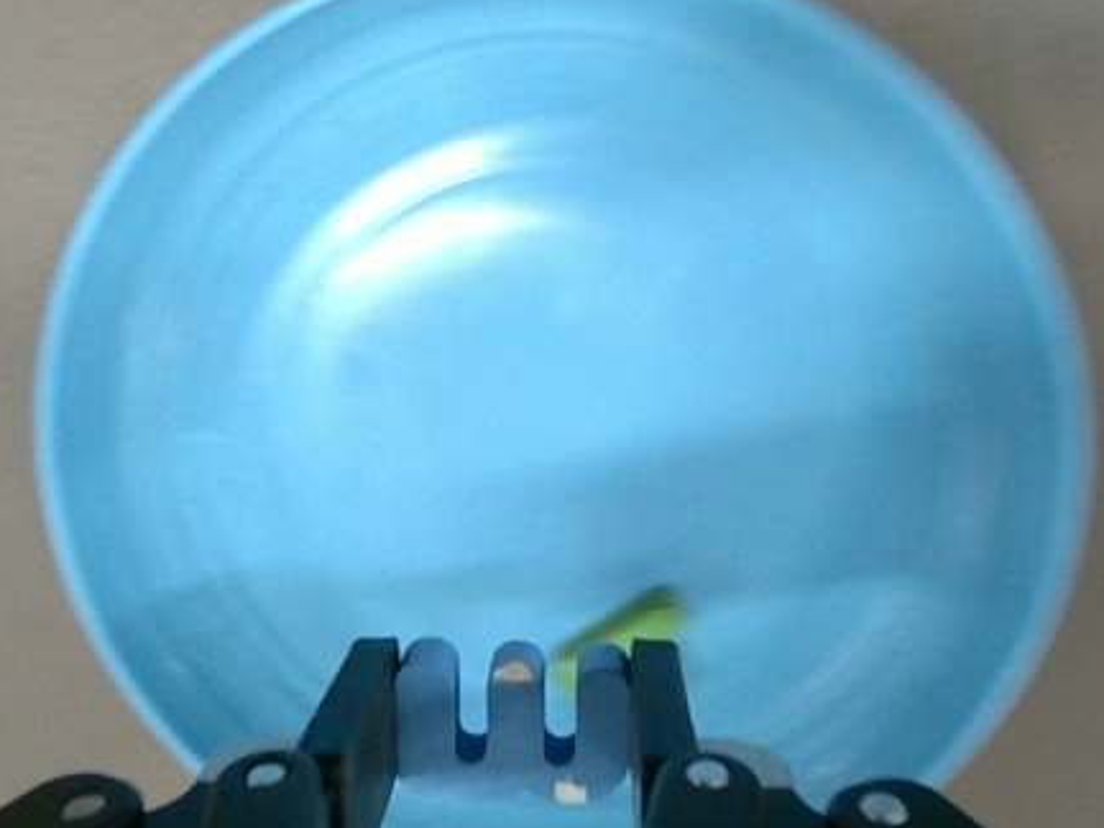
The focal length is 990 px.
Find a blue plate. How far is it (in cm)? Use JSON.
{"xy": [550, 279], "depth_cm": 20.0}
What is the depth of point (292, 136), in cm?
19.1
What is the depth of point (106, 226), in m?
0.18
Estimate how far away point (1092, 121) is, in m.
0.19
